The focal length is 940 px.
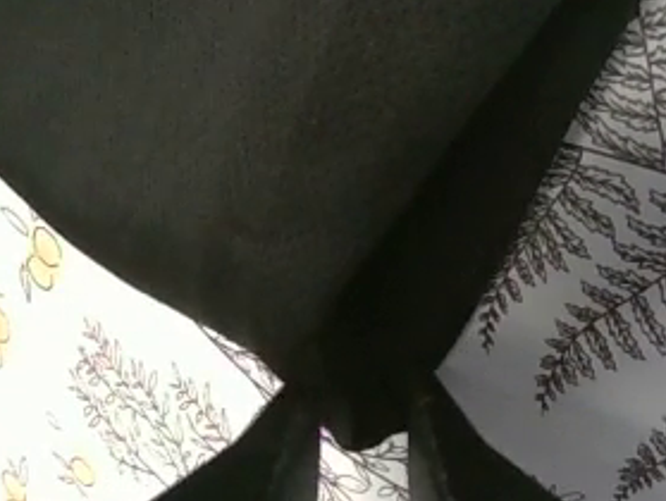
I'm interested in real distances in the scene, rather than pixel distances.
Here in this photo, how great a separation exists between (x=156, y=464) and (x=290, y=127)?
106mm

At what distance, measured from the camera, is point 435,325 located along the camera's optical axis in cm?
14.4

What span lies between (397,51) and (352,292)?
39mm

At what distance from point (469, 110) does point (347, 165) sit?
19 millimetres

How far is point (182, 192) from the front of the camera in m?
0.156

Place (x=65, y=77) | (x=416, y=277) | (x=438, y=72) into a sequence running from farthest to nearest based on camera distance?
(x=65, y=77) > (x=416, y=277) > (x=438, y=72)

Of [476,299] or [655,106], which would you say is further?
[476,299]

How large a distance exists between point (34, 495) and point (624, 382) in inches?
6.88

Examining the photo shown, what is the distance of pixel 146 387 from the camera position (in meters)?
0.203

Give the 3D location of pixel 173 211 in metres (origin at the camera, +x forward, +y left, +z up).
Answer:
(0.159, 0.027, 0.007)

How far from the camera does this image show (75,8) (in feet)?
0.556

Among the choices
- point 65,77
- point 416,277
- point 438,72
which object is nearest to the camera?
point 438,72

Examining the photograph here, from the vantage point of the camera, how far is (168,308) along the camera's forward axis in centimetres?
19.0

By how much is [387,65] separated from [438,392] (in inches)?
1.77

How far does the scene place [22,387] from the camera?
235 millimetres

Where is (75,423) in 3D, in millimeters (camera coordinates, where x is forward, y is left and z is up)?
(226, 61, -41)

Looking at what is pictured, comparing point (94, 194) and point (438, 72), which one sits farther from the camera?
point (94, 194)

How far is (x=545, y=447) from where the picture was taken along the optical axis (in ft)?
0.468

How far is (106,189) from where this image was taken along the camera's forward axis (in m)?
0.173

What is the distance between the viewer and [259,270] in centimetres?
14.3

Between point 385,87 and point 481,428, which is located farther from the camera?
point 481,428

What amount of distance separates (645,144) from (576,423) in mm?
44

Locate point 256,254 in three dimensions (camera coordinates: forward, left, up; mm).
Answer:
(143, 11, -1)
